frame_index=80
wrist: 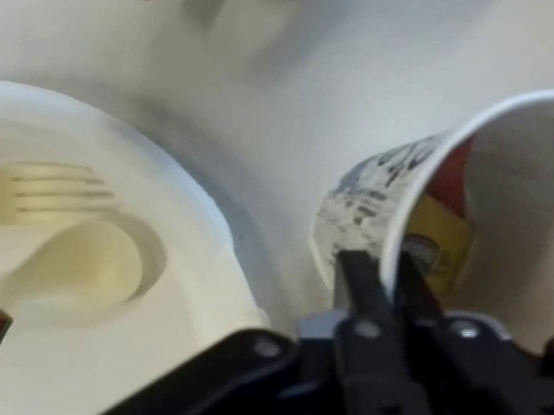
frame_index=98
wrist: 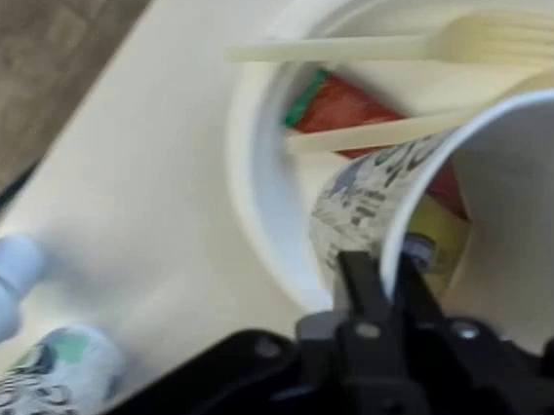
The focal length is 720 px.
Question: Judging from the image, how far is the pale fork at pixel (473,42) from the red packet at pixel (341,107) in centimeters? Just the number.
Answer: 6.6

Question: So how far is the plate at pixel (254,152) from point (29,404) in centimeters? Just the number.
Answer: 19.8

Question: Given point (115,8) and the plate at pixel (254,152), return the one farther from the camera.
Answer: point (115,8)

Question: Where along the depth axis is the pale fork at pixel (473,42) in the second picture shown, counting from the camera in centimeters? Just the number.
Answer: 32.6

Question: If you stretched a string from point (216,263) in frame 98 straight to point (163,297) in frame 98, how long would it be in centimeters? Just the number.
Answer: 4.8

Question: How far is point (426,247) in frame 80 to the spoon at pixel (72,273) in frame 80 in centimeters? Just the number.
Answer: 13.7

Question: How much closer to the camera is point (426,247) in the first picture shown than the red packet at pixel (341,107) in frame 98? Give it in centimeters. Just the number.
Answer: 9.4

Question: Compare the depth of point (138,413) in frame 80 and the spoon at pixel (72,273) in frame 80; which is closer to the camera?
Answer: point (138,413) in frame 80

